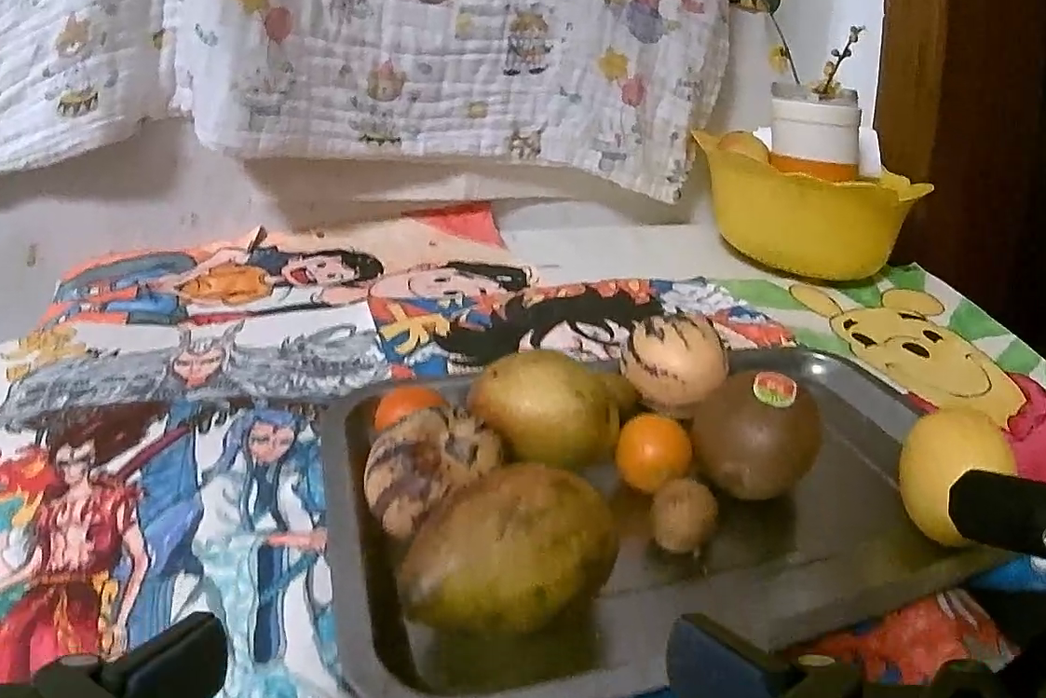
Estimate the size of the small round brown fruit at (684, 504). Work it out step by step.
True size ≈ 2.8 cm
Opposite edges: (684, 478), (684, 553)
Apparent size = 553 - 478 = 75 px
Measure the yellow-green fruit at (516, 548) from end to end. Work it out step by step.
True size ≈ 7.0 cm
Opposite edges: (405, 615), (603, 498)
Apparent size = sqrt((603 - 405)^2 + (615 - 498)^2) = 230 px
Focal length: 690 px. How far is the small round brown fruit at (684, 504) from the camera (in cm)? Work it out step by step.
Depth = focal length * true size / apparent size = 690 * 2.8 / 75 = 25.8 cm
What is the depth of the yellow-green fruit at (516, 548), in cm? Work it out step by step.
Depth = focal length * true size / apparent size = 690 * 7.0 / 230 = 21.0 cm
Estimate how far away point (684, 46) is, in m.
0.500
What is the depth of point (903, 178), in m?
0.503
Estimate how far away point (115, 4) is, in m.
0.389
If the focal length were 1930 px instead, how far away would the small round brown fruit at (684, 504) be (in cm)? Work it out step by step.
Depth = focal length * true size / apparent size = 1930 * 2.8 / 75 = 72.1 cm
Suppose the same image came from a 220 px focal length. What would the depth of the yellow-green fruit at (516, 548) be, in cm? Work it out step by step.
Depth = focal length * true size / apparent size = 220 * 7.0 / 230 = 6.7 cm
